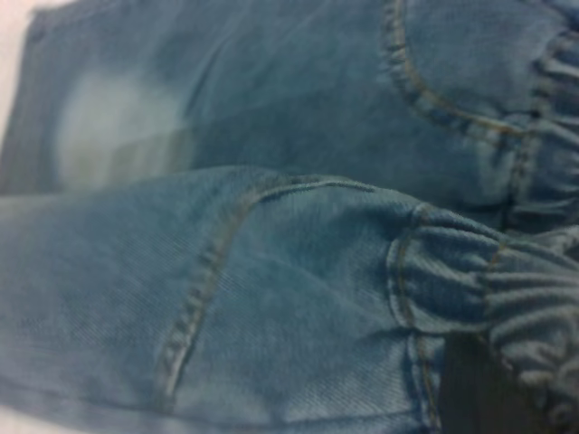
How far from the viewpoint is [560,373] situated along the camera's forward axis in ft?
0.336

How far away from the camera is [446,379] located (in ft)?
0.334

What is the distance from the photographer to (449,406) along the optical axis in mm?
93

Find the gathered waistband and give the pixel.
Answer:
(507, 298)

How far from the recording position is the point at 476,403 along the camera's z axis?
95mm
